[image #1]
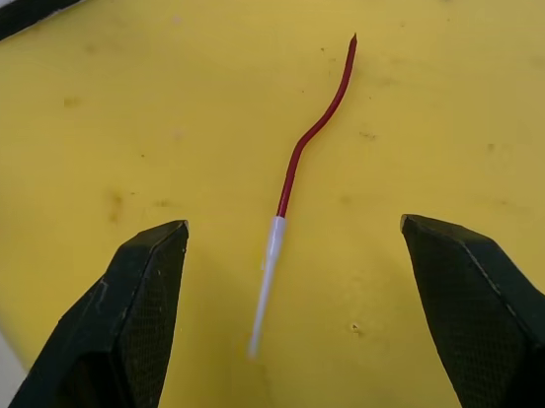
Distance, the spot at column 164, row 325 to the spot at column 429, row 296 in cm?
The spot at column 164, row 325 and the spot at column 429, row 296 sit about 6.0 cm from each other.

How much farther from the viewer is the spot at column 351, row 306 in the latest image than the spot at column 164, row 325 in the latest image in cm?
The extra depth of the spot at column 351, row 306 in the latest image over the spot at column 164, row 325 in the latest image is 4.5 cm.

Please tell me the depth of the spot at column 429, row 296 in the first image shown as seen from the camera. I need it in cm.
In camera coordinates, the spot at column 429, row 296 in the first image shown has a depth of 9.1 cm.

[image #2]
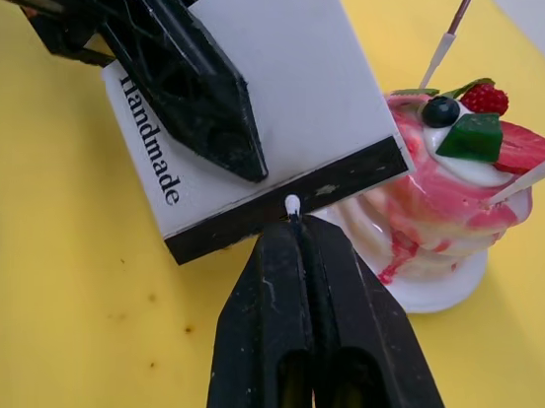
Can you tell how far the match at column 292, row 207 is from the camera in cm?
In camera coordinates, the match at column 292, row 207 has a depth of 10.3 cm.

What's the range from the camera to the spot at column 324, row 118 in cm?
The estimated depth of the spot at column 324, row 118 from the camera is 11.5 cm.

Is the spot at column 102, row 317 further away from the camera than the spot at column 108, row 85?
Yes

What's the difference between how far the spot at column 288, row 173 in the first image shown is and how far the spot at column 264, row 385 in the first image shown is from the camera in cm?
Along the optical axis, the spot at column 288, row 173 in the first image shown lies beyond the spot at column 264, row 385 in the first image shown by 2.9 cm.

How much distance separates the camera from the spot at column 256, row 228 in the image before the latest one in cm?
The spot at column 256, row 228 in the image before the latest one appears at a camera distance of 13.5 cm.

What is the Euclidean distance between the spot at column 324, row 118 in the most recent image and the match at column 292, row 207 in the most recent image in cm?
A string stretched from the spot at column 324, row 118 in the most recent image to the match at column 292, row 207 in the most recent image would measure 3.1 cm.

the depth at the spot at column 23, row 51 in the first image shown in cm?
The spot at column 23, row 51 in the first image shown sits 15.5 cm from the camera.

